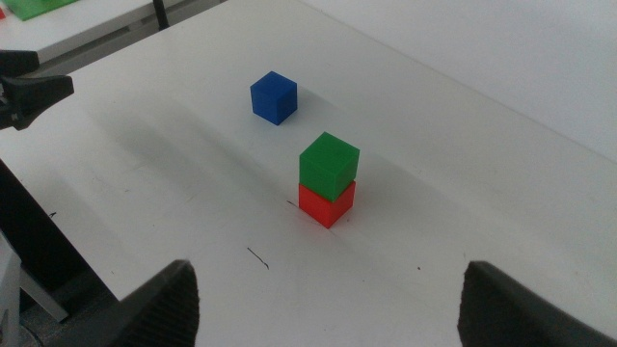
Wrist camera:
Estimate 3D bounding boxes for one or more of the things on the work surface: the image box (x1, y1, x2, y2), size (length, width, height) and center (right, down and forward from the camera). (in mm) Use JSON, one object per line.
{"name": "red cube", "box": [299, 181, 356, 228], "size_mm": [67, 36, 45], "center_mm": [23, 42, 538]}

